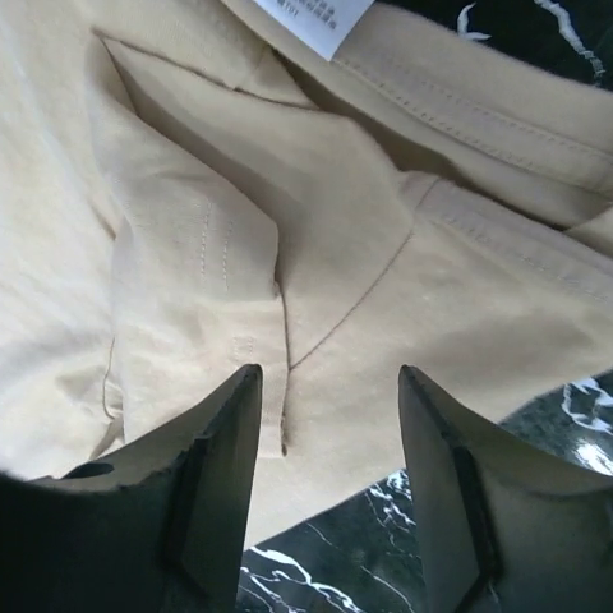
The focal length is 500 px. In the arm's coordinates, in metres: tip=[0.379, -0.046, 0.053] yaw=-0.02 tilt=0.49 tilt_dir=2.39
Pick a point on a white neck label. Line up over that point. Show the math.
White neck label: pixel (322, 24)
Where the gripper would land: (367, 316)
Gap right in the image ≈ -0.008 m
Gap up in the image ≈ 0.092 m
Image right, in the arm's axes = (cos(yaw), sin(yaw)) = (cos(-0.02), sin(-0.02)) = (1.000, -0.020)
Image up, in the arm's axes = (-sin(yaw), cos(yaw)) = (0.020, 1.000)
Move = gap right · image right + gap up · image up = -0.008 · (1.000, -0.020) + 0.092 · (0.020, 1.000) = (-0.006, 0.092) m
New position = tip + move = (0.379, -0.046) + (-0.006, 0.092) = (0.373, 0.046) m
Distance to move = √((-0.006)² + 0.092²) = 0.092 m
Lined up before the move (within 0.02 m)? 0.092 ≥ 0.02, so no
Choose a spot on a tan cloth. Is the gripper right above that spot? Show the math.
Tan cloth: pixel (461, 213)
Where the gripper would land: (367, 316)
Gap right in the image ≈ 0.029 m
Gap up in the image ≈ 0.047 m
Image right, in the arm's axes = (cos(yaw), sin(yaw)) = (cos(-0.02), sin(-0.02)) = (1.000, -0.020)
Image up, in the arm's axes = (-sin(yaw), cos(yaw)) = (0.020, 1.000)
Move = gap right · image right + gap up · image up = 0.029 · (1.000, -0.020) + 0.047 · (0.020, 1.000) = (0.030, 0.046) m
New position = tip + move = (0.379, -0.046) + (0.030, 0.046) = (0.409, 0.000) m
Distance to move = √(0.030² + 0.046²) = 0.055 m
Lined up (within 0.02 m)? 0.055 ≥ 0.02, so no
